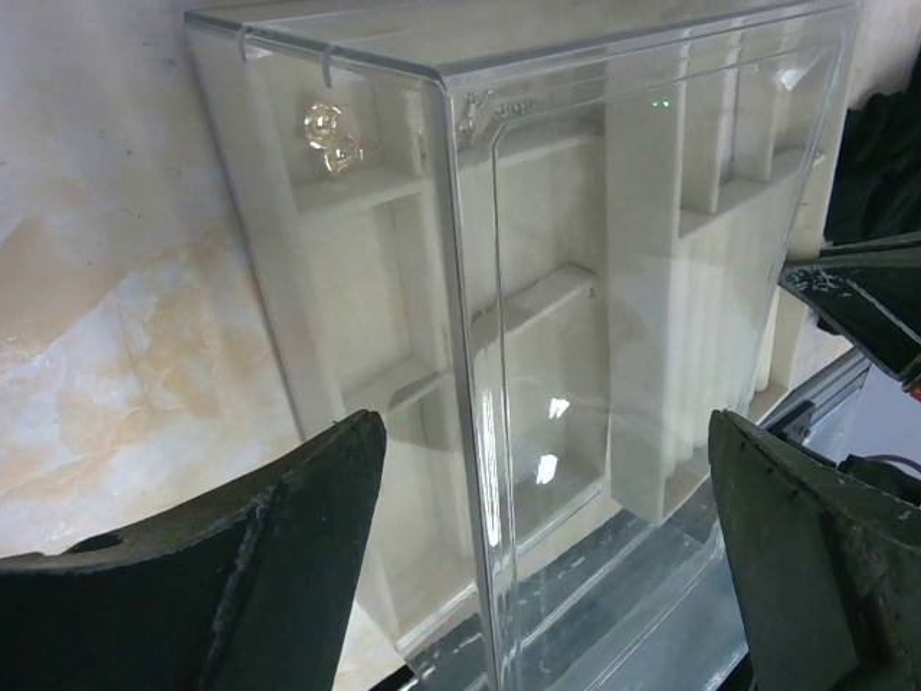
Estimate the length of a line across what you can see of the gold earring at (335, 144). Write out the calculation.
Actual span ≈ 1.9 cm
Edge pixels: (311, 105), (349, 167)
Span in the image = √((349 - 311)² + (167 - 105)²) = 73 px
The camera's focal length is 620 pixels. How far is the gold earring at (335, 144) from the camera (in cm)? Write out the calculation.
Distance = focal length × actual span / span in the image = 620 × 1.9 / 73 = 16.1 cm
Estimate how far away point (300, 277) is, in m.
0.174
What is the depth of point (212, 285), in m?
0.177
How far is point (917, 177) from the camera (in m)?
0.456
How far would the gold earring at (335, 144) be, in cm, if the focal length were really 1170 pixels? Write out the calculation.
Distance = focal length × actual span / span in the image = 1170 × 1.9 / 73 = 30.5 cm
